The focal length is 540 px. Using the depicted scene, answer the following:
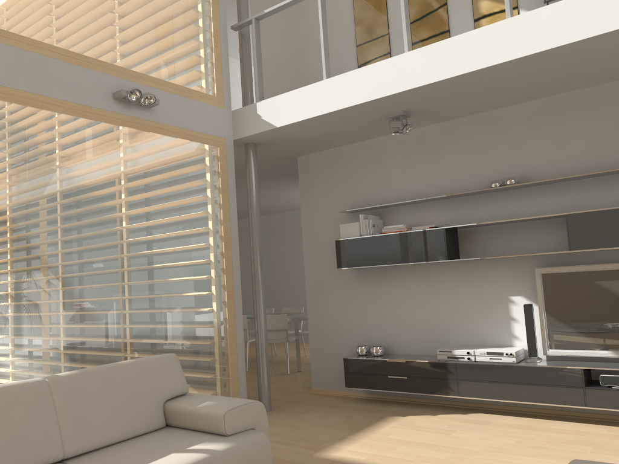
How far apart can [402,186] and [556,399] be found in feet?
7.78

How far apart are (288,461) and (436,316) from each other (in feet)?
6.90

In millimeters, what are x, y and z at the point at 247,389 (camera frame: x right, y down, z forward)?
(-745, 1893, 6445)

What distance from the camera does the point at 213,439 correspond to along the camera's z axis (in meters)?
2.96

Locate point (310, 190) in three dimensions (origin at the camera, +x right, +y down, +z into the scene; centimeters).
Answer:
(1, -47, 613)

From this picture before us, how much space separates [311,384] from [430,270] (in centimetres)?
226

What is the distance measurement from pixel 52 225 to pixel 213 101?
80.8 inches

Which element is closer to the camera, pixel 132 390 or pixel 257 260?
pixel 132 390

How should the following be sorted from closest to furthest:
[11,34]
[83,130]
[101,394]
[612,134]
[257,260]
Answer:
[101,394] < [11,34] < [83,130] < [612,134] < [257,260]

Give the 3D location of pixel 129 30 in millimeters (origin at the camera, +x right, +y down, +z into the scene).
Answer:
(-1506, -1688, 4489)

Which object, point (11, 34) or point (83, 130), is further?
point (83, 130)

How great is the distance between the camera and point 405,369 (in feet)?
16.5

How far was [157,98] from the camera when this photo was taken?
4.64 metres

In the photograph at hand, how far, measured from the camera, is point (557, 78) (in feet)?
13.7

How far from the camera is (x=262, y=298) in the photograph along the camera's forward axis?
5365 millimetres

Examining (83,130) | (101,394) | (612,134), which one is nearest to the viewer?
(101,394)

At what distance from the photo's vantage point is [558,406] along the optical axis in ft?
14.8

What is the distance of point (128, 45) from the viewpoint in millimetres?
4464

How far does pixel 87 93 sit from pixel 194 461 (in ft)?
9.42

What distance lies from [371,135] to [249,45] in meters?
1.59

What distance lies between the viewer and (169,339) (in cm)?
449

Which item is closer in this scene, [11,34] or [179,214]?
[11,34]

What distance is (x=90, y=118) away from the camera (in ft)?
13.5
